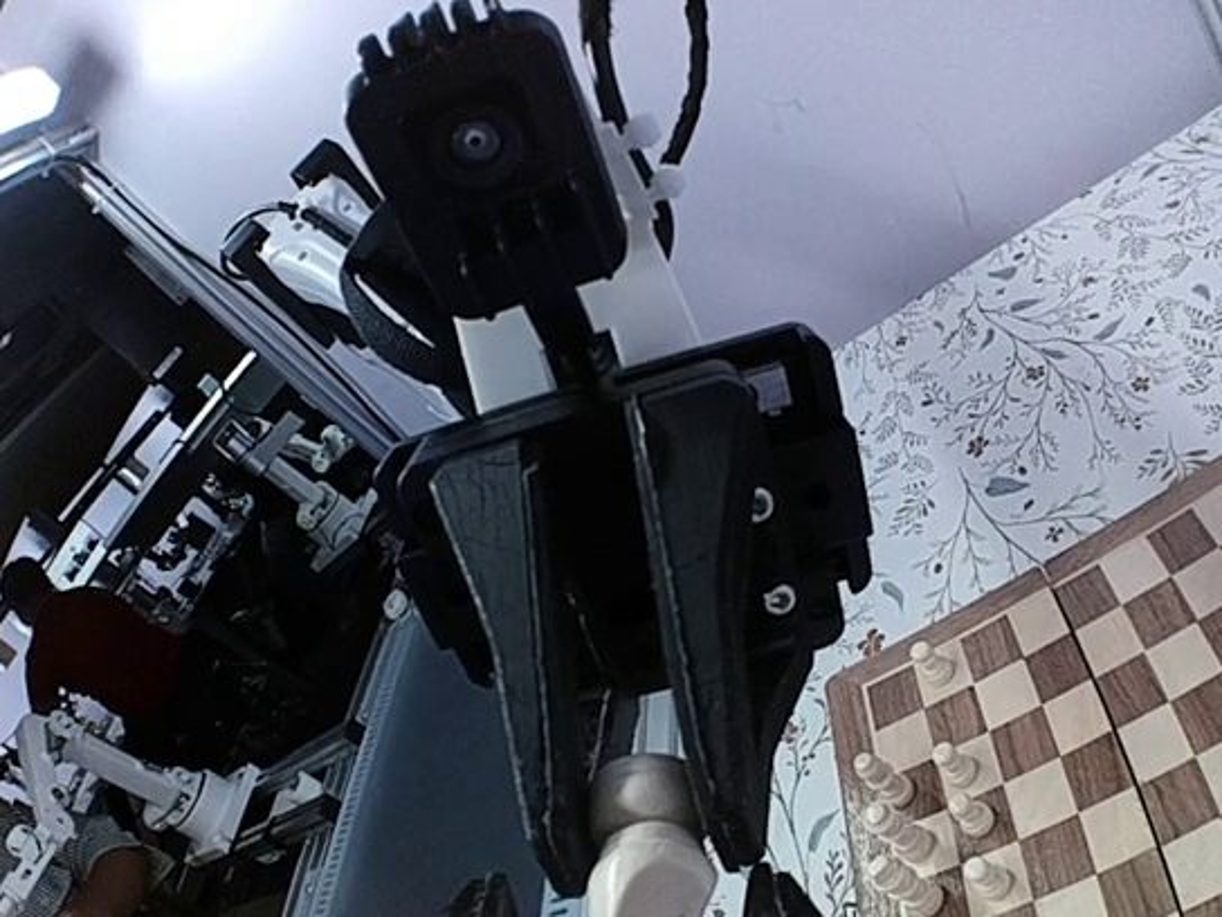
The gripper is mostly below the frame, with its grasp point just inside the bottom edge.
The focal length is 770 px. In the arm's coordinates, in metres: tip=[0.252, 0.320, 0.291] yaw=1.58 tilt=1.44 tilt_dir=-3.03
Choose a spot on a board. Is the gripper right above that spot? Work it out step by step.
Board: at (1137, 695)
Where the gripper would land: (624, 909)
Gap right in the picture ≈ 0.094 m
Gap up in the picture ≈ 0.139 m
Picture right, in the arm's axes = (cos(yaw), sin(yaw)) = (cos(1.58), sin(1.58)) = (-0.009, 1.000)
Picture up, in the arm's axes = (-sin(yaw), cos(yaw)) = (-1.000, -0.009)
Move = gap right × picture right + gap up × picture up = 0.094 × (-0.009, 1.000) + 0.139 × (-1.000, -0.009) = (-0.140, 0.093) m
Goal = tip + move = (0.252, 0.320) + (-0.140, 0.093) = (0.112, 0.413) m
Length of the move = √((-0.140)² + 0.093²) = 0.168 m
Lined up (within 0.02 m)? 0.168 ≥ 0.02, so no
